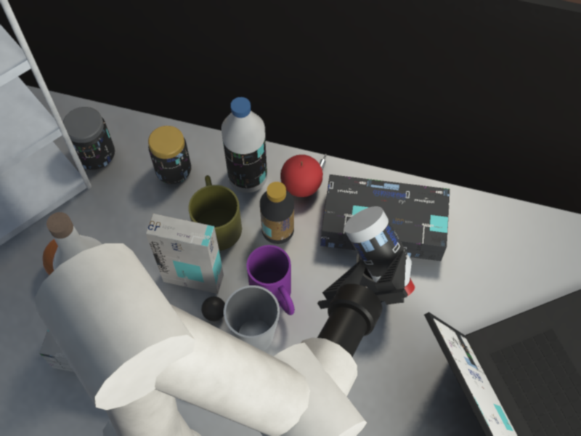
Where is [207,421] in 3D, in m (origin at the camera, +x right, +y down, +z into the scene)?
(-0.126, 0.308, 1.177)

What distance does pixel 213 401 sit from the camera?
694mm

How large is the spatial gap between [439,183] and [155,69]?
788 millimetres

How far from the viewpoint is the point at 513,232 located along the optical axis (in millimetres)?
1326

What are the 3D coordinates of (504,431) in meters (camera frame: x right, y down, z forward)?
(0.291, 0.290, 1.062)

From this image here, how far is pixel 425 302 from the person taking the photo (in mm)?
1266

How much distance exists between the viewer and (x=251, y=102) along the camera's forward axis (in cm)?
183.4

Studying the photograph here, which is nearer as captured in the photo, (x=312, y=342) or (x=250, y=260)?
(x=312, y=342)

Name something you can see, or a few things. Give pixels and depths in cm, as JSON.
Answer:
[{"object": "bottle", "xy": [245, 147], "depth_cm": 123.9}, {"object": "box", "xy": [186, 253], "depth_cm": 115.7}]

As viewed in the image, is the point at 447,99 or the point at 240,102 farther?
the point at 447,99

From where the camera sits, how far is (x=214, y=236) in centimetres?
115.3

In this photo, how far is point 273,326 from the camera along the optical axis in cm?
113.6

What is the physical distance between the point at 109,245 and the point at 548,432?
2.602 feet

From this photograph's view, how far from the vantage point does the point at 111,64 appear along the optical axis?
1858 millimetres

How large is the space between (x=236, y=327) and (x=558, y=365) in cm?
50.2

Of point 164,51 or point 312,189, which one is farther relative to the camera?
point 164,51

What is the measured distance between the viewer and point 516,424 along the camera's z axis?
1.162 metres

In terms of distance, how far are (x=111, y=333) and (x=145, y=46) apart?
126.8cm
